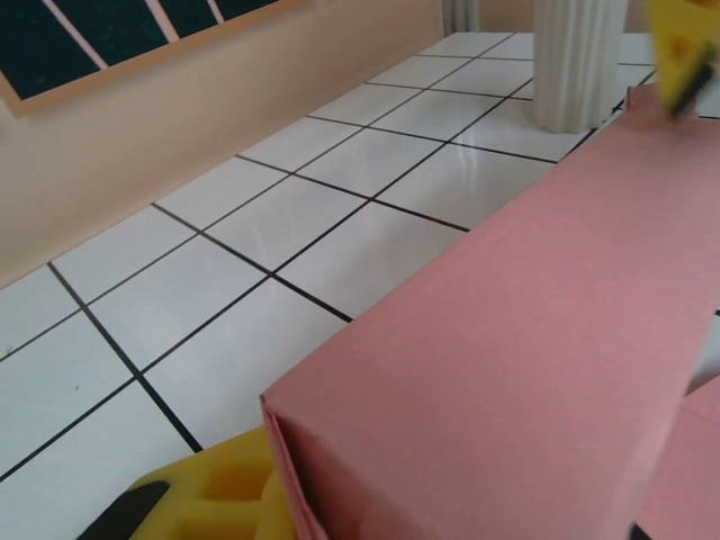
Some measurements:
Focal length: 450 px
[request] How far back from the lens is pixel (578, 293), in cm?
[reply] 7.5 cm.
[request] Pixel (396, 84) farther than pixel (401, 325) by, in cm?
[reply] 45.2 cm.
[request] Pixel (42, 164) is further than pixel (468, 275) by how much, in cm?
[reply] 30.0 cm.
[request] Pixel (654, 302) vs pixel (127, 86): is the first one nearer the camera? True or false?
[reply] True.
